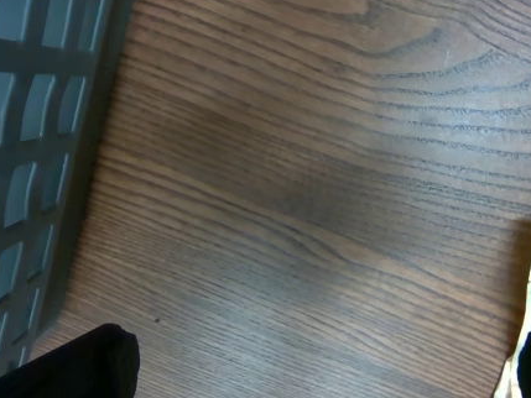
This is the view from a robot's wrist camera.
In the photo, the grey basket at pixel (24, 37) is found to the left of the gripper.
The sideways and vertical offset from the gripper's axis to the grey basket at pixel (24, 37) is 0.10 m to the left and 0.06 m up.
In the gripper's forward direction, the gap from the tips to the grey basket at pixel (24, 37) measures 0.07 m.
